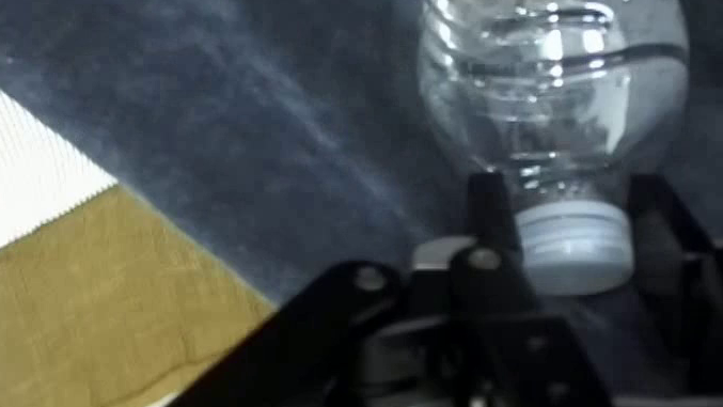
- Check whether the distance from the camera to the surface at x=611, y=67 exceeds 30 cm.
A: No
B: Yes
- A
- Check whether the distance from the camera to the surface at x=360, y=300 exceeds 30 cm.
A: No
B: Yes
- A
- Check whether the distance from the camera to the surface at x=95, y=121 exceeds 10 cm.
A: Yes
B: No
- A
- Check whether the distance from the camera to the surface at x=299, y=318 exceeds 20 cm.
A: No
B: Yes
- A
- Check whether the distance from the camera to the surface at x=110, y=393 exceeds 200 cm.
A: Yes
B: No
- B
